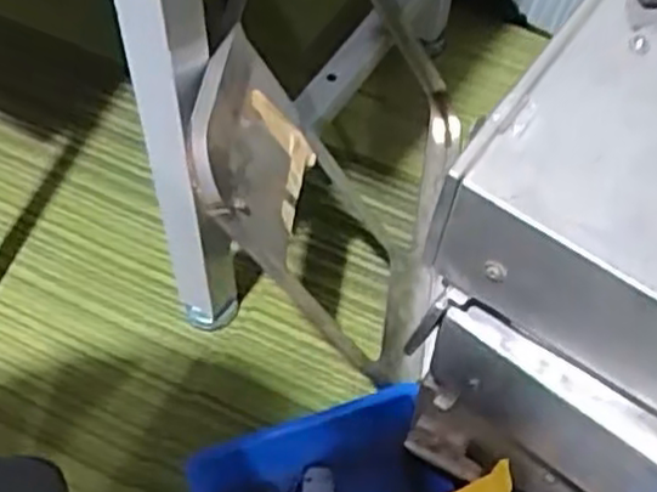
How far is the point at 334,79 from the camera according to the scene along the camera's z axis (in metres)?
0.902

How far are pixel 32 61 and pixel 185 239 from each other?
1.732 ft

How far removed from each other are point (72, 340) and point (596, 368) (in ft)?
1.833

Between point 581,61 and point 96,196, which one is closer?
point 581,61

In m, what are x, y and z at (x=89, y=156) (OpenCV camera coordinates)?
(-0.268, -0.100, 1.005)

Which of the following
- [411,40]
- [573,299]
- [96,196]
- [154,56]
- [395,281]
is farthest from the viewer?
[411,40]

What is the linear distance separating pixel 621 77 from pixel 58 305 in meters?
0.622

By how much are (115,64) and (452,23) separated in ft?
1.429

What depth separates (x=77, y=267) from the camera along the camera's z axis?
92.1 cm

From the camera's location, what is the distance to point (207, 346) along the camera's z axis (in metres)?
0.857

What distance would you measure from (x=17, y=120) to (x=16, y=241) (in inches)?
6.96

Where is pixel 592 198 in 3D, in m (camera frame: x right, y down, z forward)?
(0.127, -0.023, 0.417)

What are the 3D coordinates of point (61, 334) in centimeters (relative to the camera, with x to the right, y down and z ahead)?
(-26.1, 8.8, 86.5)

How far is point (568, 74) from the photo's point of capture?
0.453m

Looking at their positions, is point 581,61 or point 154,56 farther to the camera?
point 154,56

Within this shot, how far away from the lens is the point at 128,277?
2.989 feet

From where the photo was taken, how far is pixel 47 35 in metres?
1.155

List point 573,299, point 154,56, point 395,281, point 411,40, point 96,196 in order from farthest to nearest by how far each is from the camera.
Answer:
1. point 411,40
2. point 96,196
3. point 395,281
4. point 154,56
5. point 573,299

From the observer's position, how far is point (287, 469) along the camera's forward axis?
742 mm

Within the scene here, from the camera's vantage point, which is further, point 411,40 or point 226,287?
point 411,40

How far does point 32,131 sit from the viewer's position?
1.034m

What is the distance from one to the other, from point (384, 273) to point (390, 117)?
26.4 cm

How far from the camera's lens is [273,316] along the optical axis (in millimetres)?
878
